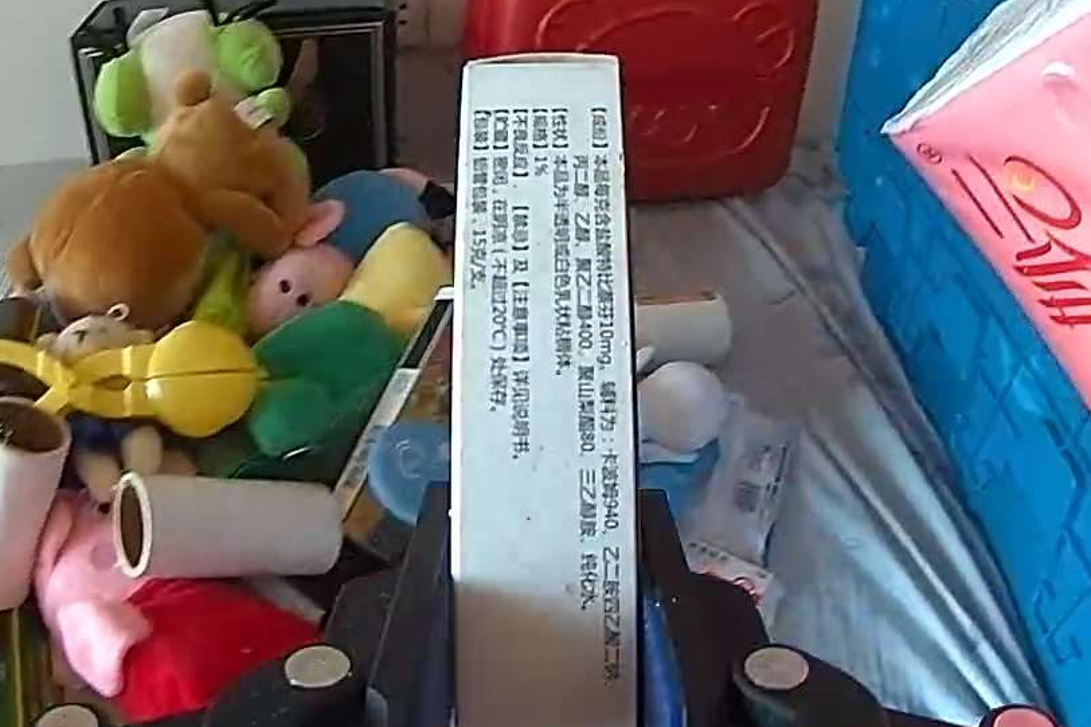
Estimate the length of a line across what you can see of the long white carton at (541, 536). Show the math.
Physical span ~ 2.2 cm
Endpoints: (450, 537), (637, 536)
Span in pixels = sqrt((637 - 450)**2 + (537 - 536)**2) = 187 px
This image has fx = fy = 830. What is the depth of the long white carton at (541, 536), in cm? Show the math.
Distance = focal length * physical span / span in pixels = 830 * 2.2 / 187 = 9.8 cm
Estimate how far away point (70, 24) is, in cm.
68.3
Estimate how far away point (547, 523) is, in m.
0.095
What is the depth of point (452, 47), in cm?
75.9
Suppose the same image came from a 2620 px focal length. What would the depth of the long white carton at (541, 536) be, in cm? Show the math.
Distance = focal length * physical span / span in pixels = 2620 * 2.2 / 187 = 30.8 cm
